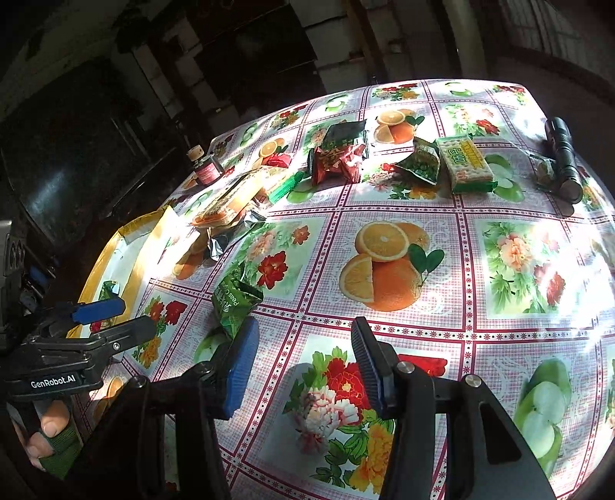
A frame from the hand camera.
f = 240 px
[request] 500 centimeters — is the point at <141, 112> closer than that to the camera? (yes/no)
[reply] yes
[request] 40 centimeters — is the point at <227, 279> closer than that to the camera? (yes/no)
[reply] yes
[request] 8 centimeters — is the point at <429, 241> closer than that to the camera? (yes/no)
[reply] no
